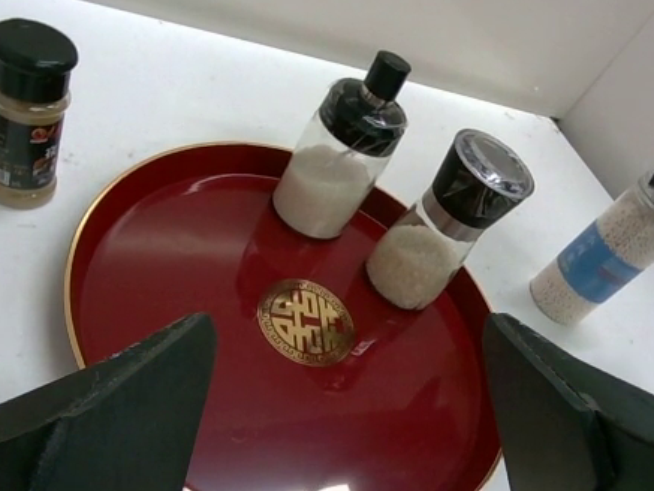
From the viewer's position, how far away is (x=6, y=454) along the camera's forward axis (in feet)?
0.22

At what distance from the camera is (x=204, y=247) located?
0.40 meters

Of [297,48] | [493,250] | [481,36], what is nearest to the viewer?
[493,250]

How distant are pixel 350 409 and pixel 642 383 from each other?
0.32 meters

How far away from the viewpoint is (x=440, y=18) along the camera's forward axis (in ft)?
2.31

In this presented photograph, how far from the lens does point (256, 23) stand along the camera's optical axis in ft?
2.13

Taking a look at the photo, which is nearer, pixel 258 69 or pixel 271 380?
pixel 271 380

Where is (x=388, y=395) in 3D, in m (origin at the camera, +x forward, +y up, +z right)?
(0.381, -0.099, 0.041)

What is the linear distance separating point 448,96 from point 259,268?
44.8cm

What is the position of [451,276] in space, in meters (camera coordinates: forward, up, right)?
(0.428, -0.023, 0.093)

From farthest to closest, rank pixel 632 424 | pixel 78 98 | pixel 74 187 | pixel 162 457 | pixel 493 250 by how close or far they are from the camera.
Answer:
pixel 493 250 > pixel 78 98 > pixel 74 187 > pixel 162 457 > pixel 632 424

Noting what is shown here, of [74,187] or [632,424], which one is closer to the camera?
[632,424]

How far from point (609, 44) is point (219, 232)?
0.68m

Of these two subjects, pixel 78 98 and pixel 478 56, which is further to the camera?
pixel 478 56

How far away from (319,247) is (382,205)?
0.08 m

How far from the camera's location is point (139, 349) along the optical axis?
11.7cm

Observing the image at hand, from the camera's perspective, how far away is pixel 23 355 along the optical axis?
0.31 m

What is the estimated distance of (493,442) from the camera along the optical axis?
1.219 feet

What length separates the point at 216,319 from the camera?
1.199 feet

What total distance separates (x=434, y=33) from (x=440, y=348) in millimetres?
445

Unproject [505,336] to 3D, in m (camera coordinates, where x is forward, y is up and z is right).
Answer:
(0.125, -0.020, 0.039)

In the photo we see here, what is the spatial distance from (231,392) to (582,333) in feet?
1.17

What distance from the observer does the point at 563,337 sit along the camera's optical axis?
0.51 m
